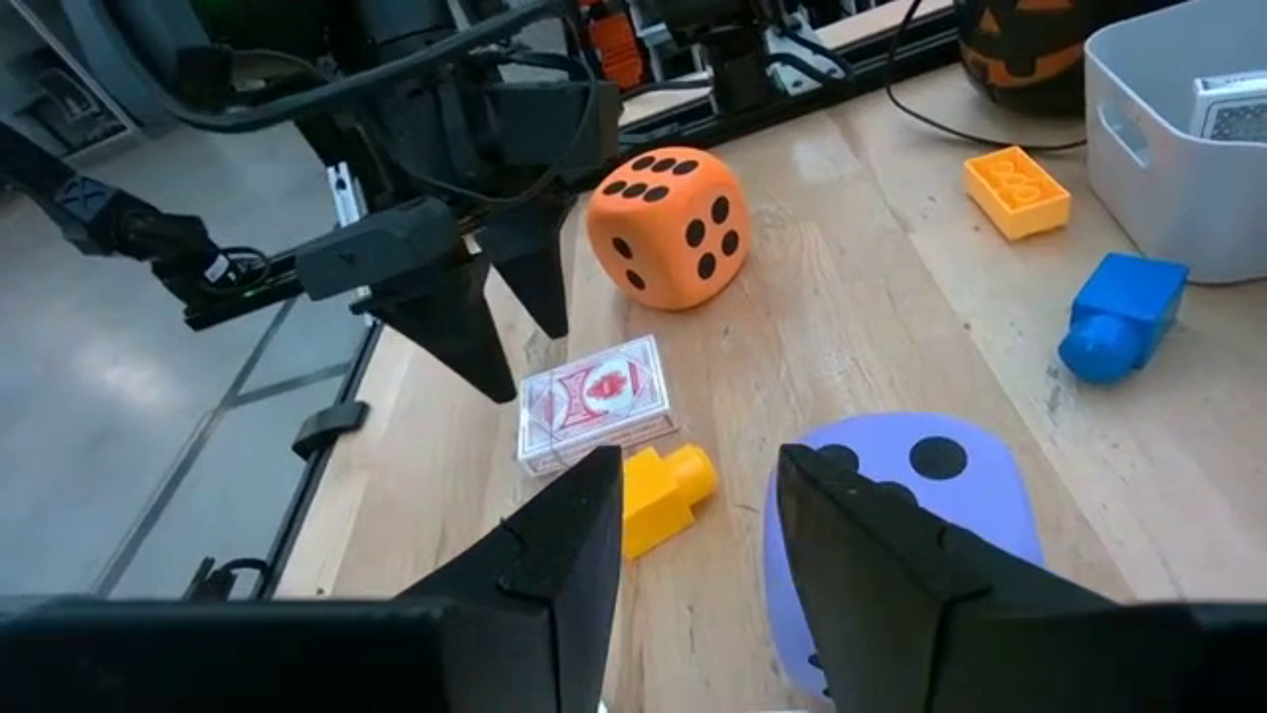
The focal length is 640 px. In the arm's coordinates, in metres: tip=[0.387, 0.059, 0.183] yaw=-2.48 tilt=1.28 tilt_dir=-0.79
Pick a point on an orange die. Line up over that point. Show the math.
Orange die: pixel (664, 228)
Where the gripper would land: below the picture
Gap right in the picture: about -0.029 m
Gap up in the picture: about 0.275 m
Picture right, in the arm's axes = (cos(yaw), sin(yaw)) = (cos(-2.48), sin(-2.48)) = (-0.789, -0.614)
Picture up, in the arm's axes = (-sin(yaw), cos(yaw)) = (0.614, -0.789)
Move = gap right * picture right + gap up * picture up = -0.029 * (-0.789, -0.614) + 0.275 * (0.614, -0.789) = (0.192, -0.199) m
New position = tip + move = (0.387, 0.059) + (0.192, -0.199) = (0.579, -0.140) m
Distance to move = sqrt(0.192^2 + (-0.199)^2) = 0.277 m
Lined up to begin with (within 0.02 m)? 0.277 >= 0.02, so no
